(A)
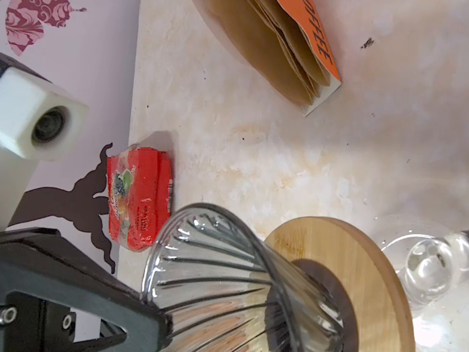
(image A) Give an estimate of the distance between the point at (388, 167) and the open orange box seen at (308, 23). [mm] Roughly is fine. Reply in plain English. They're about 138 millimeters apart.
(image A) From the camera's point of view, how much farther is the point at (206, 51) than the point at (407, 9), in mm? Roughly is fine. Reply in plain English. Estimated 251 millimeters.
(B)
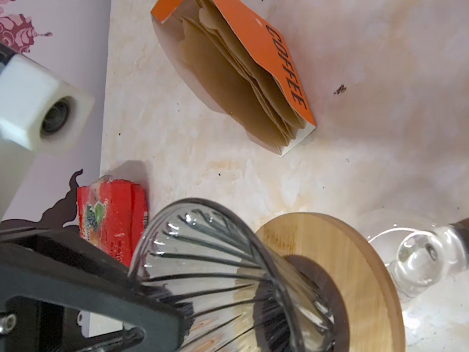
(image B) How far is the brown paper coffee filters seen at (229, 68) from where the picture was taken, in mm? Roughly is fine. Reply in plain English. It's roughly 301 millimeters from the lens.
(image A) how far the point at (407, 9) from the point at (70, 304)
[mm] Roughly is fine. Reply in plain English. 284 millimeters
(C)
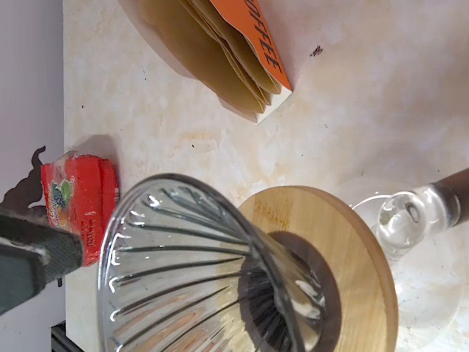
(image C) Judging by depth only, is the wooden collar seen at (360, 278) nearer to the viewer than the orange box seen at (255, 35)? Yes.
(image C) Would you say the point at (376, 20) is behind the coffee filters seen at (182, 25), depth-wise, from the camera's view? No.
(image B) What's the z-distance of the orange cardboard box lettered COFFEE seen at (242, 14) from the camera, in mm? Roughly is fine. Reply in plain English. 301 millimeters.
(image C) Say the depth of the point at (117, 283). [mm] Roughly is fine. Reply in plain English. That's 154 millimeters.
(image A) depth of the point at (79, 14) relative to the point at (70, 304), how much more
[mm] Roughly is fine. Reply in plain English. Around 563 millimeters, I think.
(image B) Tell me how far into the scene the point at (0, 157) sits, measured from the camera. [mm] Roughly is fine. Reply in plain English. 164 millimeters, roughly.
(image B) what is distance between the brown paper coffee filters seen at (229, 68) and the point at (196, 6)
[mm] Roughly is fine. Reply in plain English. Just about 48 millimeters.
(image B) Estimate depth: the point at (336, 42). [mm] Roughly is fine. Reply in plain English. Depth: 300 millimeters.
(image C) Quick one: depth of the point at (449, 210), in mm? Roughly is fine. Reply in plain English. About 123 millimeters.
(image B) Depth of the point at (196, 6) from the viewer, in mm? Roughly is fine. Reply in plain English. That's 288 millimeters.
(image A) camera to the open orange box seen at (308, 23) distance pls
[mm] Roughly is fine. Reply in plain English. Somewhere near 300 millimeters.
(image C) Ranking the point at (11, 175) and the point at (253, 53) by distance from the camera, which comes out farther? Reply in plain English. It's the point at (11, 175).
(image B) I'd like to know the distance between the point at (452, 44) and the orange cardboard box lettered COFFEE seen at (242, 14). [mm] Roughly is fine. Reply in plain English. Roughly 170 millimeters.
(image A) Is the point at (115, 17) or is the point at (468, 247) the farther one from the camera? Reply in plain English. It's the point at (115, 17).
